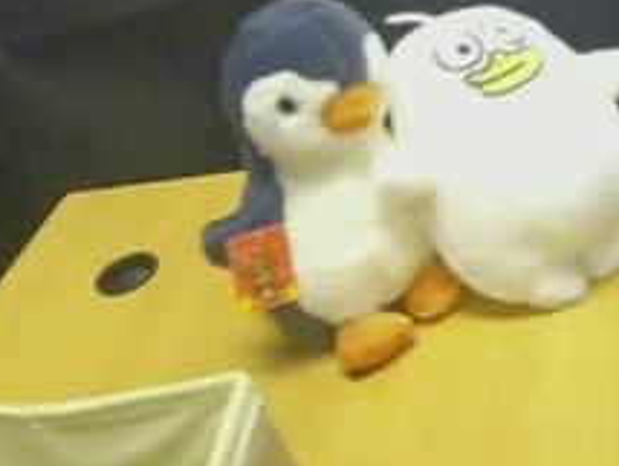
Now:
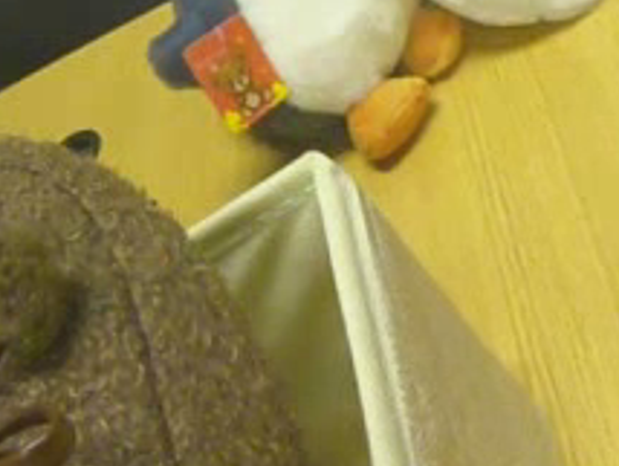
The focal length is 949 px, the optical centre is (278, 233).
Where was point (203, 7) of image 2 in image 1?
[257, 209]
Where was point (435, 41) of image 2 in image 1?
[433, 293]
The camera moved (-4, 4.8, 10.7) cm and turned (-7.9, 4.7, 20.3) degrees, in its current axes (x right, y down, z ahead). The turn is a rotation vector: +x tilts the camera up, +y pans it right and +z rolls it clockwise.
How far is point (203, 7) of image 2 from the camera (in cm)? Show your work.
Same point in image 1: (257, 209)
Lens distortion: too large to triangulate
Depth ≈ 44.3 cm
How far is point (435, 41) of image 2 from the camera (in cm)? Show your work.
Same point in image 1: (433, 293)
Lens distortion: too large to triangulate
Depth ≈ 47.9 cm
